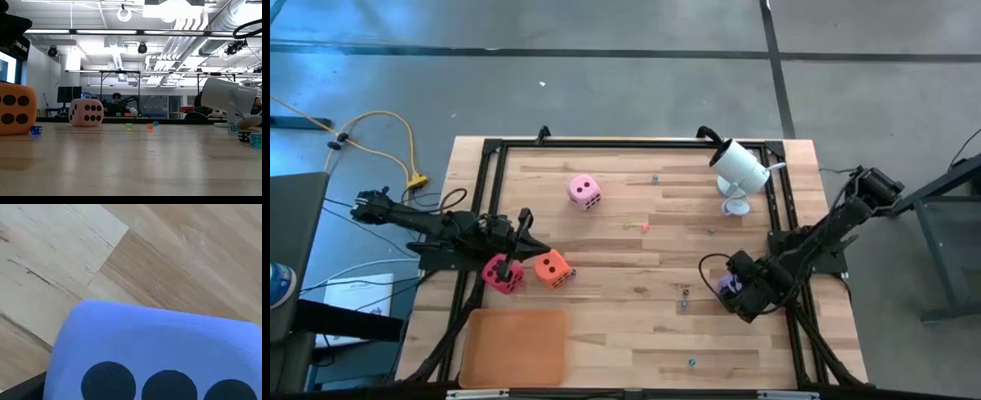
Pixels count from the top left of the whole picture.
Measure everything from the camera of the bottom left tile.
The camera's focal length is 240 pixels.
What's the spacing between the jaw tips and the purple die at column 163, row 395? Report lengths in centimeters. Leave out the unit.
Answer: 4.1
